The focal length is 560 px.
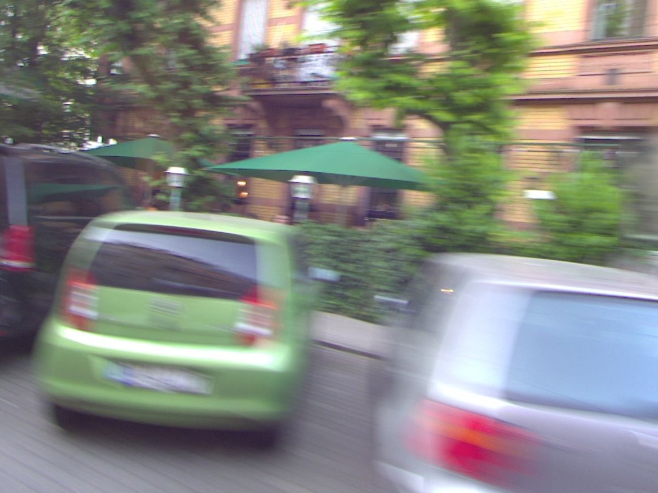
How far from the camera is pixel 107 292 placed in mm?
3470

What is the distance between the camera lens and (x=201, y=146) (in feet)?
39.4

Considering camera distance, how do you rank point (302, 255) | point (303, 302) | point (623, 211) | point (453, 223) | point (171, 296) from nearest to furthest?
point (171, 296)
point (303, 302)
point (302, 255)
point (623, 211)
point (453, 223)

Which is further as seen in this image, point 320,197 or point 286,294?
point 320,197

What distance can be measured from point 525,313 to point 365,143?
11.5m

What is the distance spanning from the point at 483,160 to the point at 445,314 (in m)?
5.60

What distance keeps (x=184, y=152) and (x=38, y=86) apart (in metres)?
6.16

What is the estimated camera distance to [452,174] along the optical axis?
24.8 feet

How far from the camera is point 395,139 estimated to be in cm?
1200

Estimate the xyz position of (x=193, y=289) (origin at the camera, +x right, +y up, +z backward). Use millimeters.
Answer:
(-818, -252, -3409)

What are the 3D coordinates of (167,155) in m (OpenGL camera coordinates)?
(-3.95, 2.14, -13.78)

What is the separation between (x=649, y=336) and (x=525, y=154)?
10.0 m

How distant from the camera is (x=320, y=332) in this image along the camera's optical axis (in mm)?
7201

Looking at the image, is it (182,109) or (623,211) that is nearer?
(623,211)

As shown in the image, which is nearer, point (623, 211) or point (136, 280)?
point (136, 280)

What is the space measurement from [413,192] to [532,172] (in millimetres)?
3907

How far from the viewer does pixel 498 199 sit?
8691 millimetres

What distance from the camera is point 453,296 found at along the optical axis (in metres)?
2.61

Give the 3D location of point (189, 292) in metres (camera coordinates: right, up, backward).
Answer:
(-0.85, -0.27, -3.43)

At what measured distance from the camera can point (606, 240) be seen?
21.3 ft

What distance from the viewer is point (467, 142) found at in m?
7.72

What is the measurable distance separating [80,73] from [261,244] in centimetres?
1444

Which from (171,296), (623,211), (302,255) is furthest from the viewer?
(623,211)
